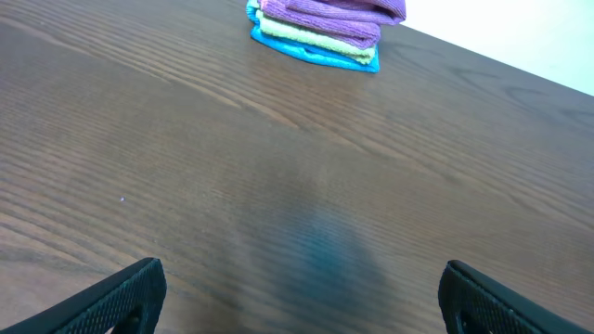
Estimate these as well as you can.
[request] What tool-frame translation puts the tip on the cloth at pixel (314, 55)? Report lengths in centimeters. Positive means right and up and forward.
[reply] (1.9, 3.2, 33.5)
